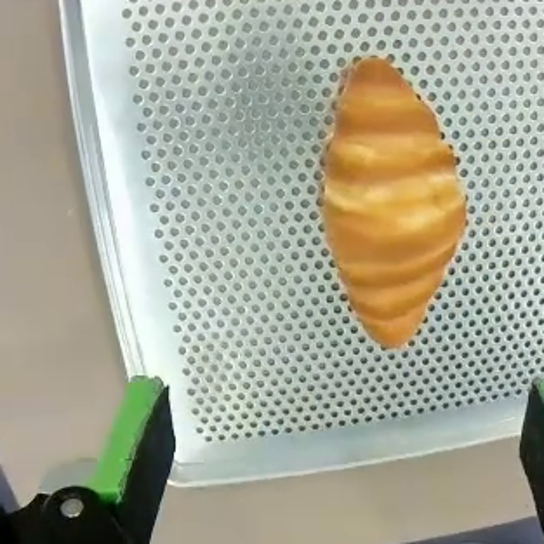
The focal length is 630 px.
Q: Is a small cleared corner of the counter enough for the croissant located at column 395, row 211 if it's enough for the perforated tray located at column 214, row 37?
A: yes
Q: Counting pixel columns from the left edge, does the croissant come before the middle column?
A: no
